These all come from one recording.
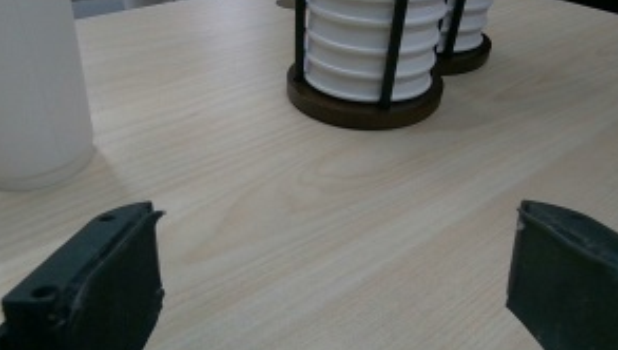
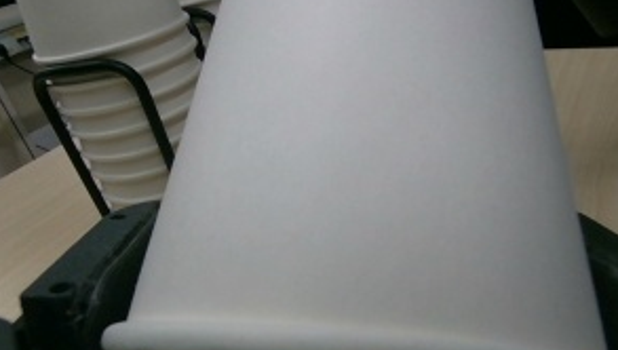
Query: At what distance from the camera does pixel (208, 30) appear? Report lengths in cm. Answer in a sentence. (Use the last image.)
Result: The picture puts pixel (208, 30) at a depth of 30.7 centimeters.
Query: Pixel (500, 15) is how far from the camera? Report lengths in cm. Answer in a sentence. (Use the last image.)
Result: Seen from the camera, pixel (500, 15) lies at a depth of 7.2 centimeters.
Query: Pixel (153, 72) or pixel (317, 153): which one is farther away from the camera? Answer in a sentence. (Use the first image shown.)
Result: Seen from the camera, of pixel (153, 72) and pixel (317, 153) the further one is pixel (153, 72).
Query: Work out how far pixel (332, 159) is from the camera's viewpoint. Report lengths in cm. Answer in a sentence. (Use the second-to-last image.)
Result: The z-distance from the camera to pixel (332, 159) is 26.0 centimeters.
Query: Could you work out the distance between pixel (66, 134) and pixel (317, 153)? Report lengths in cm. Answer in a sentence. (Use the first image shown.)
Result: The segment joining pixel (66, 134) and pixel (317, 153) has a length of 13.3 centimeters.
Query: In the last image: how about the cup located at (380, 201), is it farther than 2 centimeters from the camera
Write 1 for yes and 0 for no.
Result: 1
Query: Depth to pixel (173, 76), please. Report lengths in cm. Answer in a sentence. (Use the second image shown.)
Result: The picture puts pixel (173, 76) at a depth of 24.7 centimeters.
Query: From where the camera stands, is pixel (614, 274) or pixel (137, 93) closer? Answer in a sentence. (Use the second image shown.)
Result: Comparing pixel (614, 274) and pixel (137, 93), the smaller distance from the camera belongs to pixel (614, 274).
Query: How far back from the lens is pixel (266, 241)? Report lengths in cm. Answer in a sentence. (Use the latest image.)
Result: The distance from the camera to pixel (266, 241) is 5.7 centimeters.
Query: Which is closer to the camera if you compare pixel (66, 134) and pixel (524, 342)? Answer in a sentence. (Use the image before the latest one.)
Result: Comparing pixel (66, 134) and pixel (524, 342), the smaller distance from the camera belongs to pixel (524, 342).
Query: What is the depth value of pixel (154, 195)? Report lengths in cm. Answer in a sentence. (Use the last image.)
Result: Pixel (154, 195) sits 26.6 centimeters from the camera.
